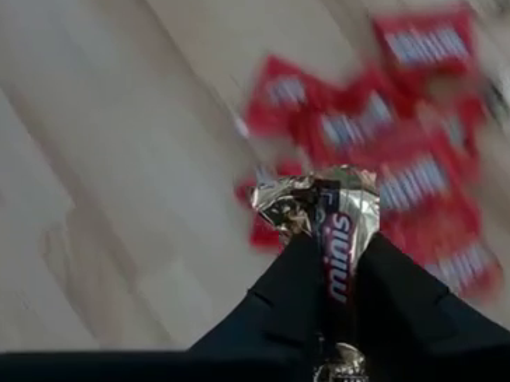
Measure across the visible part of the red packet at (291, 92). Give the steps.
True span: about 5.4 cm
Edge pixels: (271, 134), (303, 70)
Apparent span = sqrt((303 - 271)^2 + (134 - 70)^2) = 72 px
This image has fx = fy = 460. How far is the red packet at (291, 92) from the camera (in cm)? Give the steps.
Distance from the camera = focal length * true span / apparent span = 460 * 5.4 / 72 = 34.5 cm
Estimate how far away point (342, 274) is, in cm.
9.1
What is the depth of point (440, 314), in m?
0.065
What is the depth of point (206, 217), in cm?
35.2
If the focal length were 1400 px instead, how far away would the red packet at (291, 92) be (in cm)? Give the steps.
Distance from the camera = focal length * true span / apparent span = 1400 * 5.4 / 72 = 105.0 cm
